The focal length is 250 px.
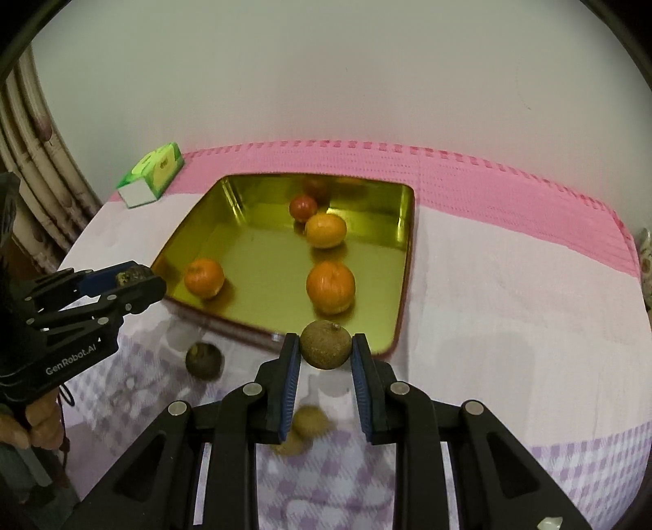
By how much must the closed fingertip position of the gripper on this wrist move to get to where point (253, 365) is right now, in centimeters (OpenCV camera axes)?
(-6.0, 3.8, 6.5)

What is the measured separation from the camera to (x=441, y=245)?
0.789ft

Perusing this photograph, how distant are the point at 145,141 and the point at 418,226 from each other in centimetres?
69.3

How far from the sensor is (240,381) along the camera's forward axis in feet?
0.614

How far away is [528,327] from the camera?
0.576 feet

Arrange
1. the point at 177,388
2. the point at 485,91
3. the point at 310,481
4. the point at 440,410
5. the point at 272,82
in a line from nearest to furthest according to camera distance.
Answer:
the point at 440,410 < the point at 310,481 < the point at 177,388 < the point at 485,91 < the point at 272,82

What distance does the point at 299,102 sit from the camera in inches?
13.66

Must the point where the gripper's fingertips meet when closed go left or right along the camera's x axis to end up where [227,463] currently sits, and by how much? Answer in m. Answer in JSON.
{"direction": "left", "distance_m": 0.025}

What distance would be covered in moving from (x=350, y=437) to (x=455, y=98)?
43.4 cm

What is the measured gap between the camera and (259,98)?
13.92 inches

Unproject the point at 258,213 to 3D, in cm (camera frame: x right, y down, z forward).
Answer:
(-8.2, -7.9, 30.3)

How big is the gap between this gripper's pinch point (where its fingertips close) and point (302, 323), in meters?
0.085

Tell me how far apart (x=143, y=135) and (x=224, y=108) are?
0.976ft

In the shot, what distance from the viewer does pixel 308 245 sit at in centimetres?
26.2

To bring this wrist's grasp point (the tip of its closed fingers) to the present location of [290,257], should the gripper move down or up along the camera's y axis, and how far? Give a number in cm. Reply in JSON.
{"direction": "up", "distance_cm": 5.6}

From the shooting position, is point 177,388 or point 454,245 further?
point 454,245

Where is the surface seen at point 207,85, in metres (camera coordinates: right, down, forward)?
(-0.225, -0.368, 0.339)

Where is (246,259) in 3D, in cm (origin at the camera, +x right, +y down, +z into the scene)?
(-8.4, -1.9, 26.3)

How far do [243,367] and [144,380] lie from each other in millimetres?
118

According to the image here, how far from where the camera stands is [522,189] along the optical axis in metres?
0.275

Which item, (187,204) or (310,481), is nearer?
(310,481)

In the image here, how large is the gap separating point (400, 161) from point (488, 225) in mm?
164

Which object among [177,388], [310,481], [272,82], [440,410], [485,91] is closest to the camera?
[440,410]

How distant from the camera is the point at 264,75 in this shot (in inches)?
12.36

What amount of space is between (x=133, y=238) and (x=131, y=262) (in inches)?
9.50

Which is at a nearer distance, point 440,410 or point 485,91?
point 440,410

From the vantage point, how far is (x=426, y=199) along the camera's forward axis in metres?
0.281
